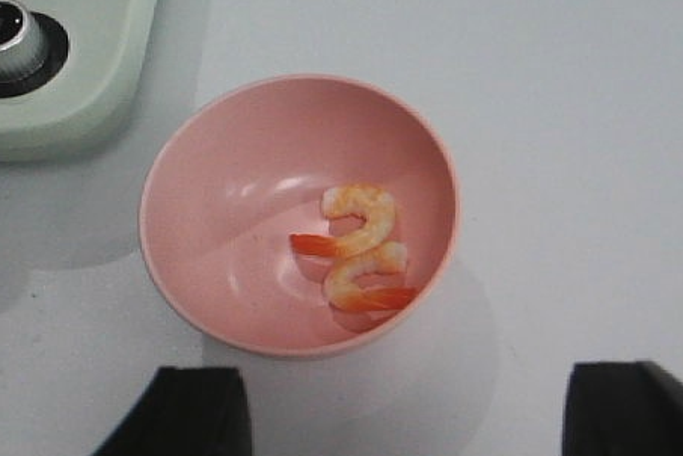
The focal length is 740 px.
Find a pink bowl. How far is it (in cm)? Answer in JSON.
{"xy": [238, 180], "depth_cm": 36.0}
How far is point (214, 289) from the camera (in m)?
0.332
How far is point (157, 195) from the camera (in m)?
0.320
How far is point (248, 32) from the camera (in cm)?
43.7
